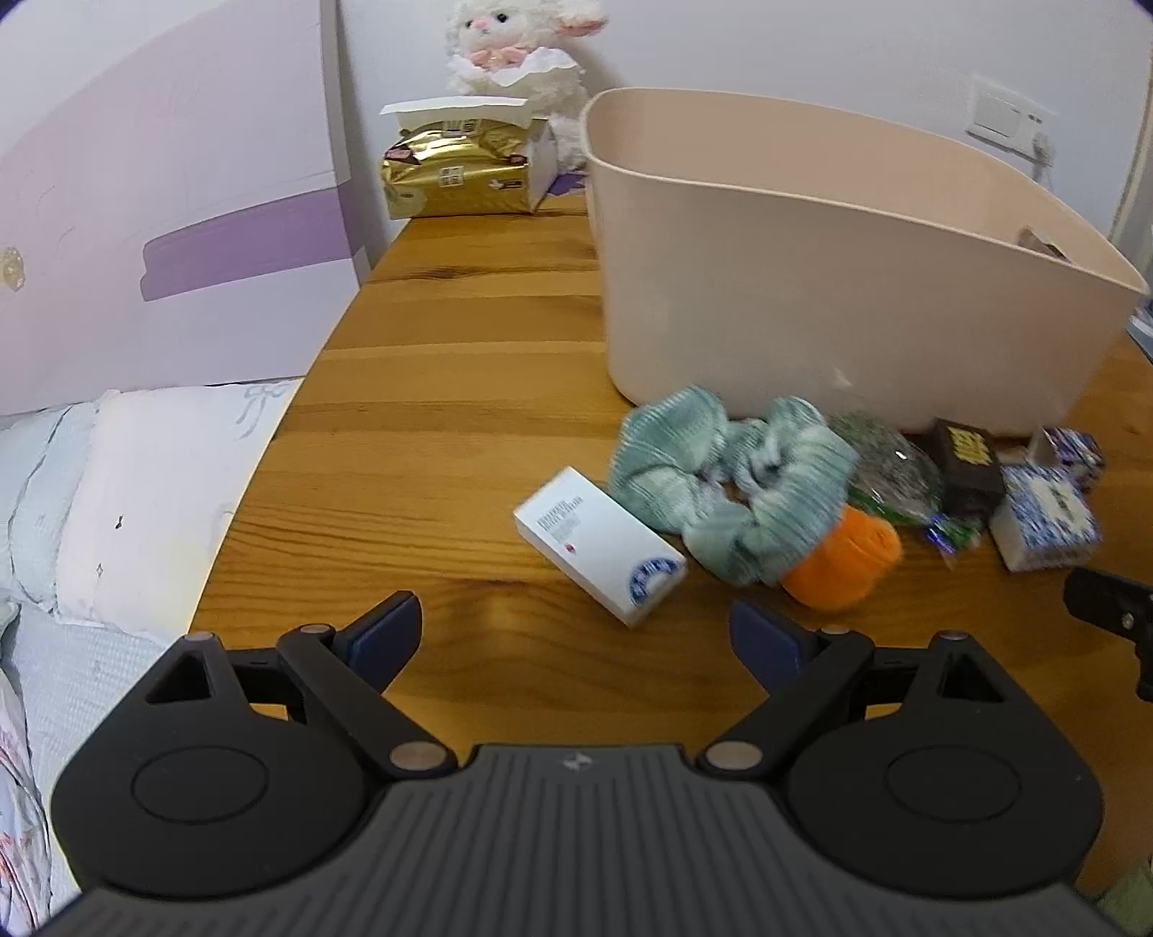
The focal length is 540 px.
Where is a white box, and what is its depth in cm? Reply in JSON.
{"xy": [598, 545], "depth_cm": 18.8}
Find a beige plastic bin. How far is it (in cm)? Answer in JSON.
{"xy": [822, 255], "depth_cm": 15.4}
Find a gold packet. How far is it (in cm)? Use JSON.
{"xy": [462, 163], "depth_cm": 38.5}
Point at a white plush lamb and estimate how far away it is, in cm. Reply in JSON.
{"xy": [502, 47], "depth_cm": 38.6}
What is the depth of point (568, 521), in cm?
19.5
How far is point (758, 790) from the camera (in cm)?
5.3
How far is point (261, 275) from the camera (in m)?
0.57
